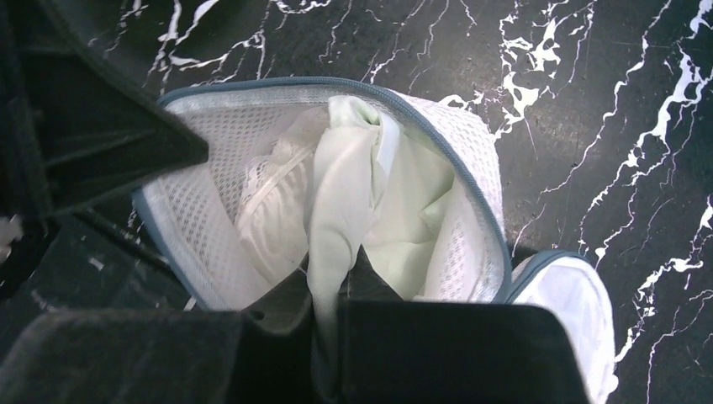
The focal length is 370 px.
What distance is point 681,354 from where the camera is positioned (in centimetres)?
25.3

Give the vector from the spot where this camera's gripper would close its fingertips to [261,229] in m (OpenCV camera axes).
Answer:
(-0.048, -0.004, 0.064)

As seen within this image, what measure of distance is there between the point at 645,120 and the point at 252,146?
272 millimetres

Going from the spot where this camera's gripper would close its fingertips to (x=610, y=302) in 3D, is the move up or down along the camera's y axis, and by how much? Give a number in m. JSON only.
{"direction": "down", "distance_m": 0.051}

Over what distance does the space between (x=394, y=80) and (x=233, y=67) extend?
0.387ft

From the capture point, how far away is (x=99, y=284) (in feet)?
0.870

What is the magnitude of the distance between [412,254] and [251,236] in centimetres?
9.4

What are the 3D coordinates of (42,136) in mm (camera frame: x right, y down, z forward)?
(-116, -25, 133)

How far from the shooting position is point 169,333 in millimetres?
32

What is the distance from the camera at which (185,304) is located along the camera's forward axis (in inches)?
10.38

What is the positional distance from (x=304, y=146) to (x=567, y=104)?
0.191 meters

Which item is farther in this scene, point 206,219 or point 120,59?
point 120,59

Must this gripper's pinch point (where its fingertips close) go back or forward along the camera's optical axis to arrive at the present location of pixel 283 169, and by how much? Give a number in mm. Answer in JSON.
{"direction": "forward", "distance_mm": 65}

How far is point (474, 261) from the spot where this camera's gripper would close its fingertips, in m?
0.062

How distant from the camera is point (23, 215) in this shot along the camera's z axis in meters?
0.129

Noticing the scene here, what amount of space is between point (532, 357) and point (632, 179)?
29.1 cm

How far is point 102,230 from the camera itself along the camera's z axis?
0.871 feet

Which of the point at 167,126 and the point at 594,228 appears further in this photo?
the point at 594,228

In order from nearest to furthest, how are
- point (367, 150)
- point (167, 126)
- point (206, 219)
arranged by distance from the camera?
1. point (367, 150)
2. point (167, 126)
3. point (206, 219)

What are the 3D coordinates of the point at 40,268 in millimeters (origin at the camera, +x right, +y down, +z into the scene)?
(-234, 46, 267)

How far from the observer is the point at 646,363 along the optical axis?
25.3cm

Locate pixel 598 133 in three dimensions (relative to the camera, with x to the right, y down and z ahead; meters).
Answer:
(0.172, -0.052, 0.258)

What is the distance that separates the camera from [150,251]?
26.4 centimetres

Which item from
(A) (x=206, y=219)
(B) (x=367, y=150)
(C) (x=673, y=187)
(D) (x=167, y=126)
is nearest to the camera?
(B) (x=367, y=150)

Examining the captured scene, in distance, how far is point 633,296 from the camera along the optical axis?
25.5 centimetres

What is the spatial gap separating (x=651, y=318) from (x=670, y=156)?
0.116m

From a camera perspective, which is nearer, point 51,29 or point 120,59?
point 51,29
